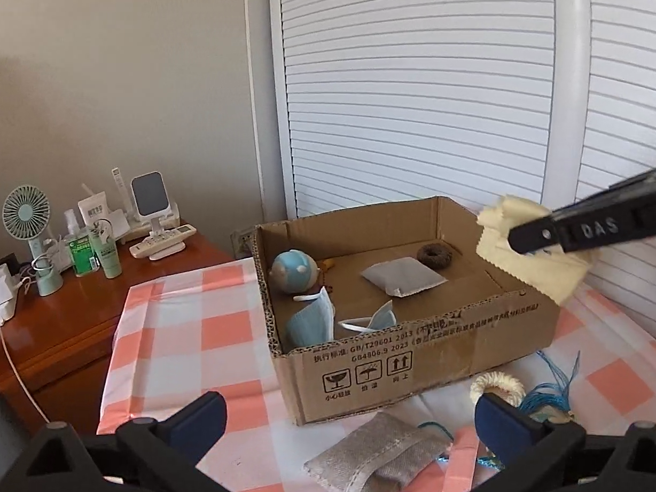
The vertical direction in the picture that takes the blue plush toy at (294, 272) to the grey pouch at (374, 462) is down.
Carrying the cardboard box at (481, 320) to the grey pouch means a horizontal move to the left in the frame.
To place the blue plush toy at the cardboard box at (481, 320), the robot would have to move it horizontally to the right in the image.
